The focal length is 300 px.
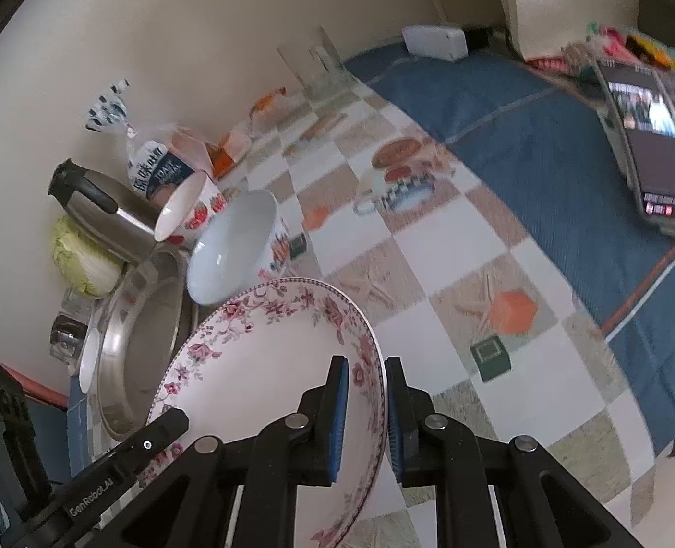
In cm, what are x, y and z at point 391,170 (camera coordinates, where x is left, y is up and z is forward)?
(-5.0, 9.8, 26.3)

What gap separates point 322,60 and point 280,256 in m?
0.306

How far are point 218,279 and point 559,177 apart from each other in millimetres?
316

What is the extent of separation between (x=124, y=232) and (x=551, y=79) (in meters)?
0.715

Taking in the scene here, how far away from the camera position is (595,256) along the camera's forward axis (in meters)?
0.138

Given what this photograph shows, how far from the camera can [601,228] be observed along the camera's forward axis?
0.142 m

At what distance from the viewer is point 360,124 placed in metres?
0.328

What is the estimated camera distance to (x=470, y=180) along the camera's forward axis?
0.701 ft

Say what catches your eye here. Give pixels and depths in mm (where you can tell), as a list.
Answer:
- phone (654, 150)
- blue cloth (524, 131): 208 mm
- checked desk (452, 256): 193 mm

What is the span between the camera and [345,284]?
0.229 metres

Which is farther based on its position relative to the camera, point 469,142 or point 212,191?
point 212,191

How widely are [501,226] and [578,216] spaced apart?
6.2 cm

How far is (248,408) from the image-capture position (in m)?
0.166

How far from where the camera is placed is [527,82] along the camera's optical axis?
23.5cm

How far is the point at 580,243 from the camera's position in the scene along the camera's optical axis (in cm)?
14.8

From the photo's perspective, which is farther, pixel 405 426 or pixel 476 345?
pixel 476 345

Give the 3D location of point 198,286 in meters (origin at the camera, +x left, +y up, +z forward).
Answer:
(0.130, -0.011, 0.253)

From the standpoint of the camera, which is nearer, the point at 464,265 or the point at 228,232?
the point at 464,265
